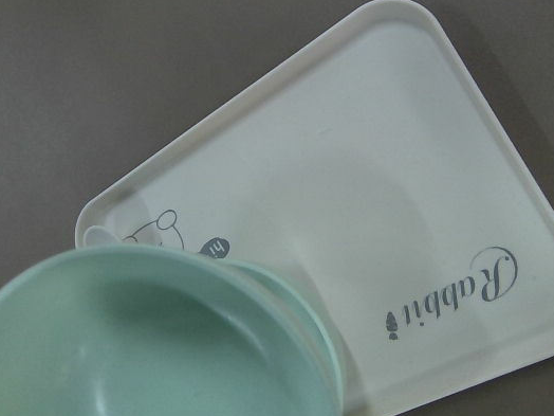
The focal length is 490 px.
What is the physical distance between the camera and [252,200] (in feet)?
1.089

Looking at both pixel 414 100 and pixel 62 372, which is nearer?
pixel 62 372

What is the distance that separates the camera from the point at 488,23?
264 millimetres

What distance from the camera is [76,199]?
0.398 metres

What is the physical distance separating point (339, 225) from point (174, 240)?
0.126m

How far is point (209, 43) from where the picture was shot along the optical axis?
0.338 meters

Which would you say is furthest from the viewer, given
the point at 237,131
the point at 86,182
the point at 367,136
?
the point at 86,182

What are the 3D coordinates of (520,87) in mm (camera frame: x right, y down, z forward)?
(134, -66, 260)

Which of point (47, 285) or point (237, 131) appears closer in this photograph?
point (47, 285)

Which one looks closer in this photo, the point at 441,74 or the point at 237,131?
the point at 441,74

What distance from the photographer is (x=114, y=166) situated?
380mm

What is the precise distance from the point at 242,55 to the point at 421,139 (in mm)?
133

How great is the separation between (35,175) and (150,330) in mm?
249

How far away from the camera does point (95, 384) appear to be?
22.5cm

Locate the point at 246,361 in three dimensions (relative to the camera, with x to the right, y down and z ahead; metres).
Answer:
(-0.013, 0.069, 0.225)

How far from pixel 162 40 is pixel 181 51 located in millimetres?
18

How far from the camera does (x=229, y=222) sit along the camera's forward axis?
34.0 centimetres

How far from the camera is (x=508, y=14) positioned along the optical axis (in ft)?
0.851

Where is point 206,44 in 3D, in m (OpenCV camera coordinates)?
(-0.049, -0.113, 0.339)

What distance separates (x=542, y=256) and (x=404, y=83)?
0.124m

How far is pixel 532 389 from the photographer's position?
0.881 ft

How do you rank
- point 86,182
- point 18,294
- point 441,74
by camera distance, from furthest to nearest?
point 86,182 > point 441,74 > point 18,294

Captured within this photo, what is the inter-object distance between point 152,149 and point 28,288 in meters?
0.167
